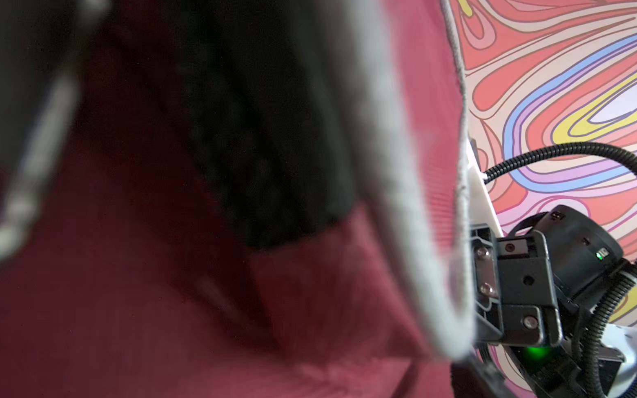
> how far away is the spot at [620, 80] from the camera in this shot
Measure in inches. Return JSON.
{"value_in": 19.0}
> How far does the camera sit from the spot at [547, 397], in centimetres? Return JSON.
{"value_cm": 21.5}
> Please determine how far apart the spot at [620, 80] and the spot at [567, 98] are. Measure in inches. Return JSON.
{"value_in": 3.3}
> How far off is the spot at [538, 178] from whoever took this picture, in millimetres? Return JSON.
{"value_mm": 545}
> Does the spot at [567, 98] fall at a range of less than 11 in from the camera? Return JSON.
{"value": false}
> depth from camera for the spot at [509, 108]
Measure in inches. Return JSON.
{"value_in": 22.1}
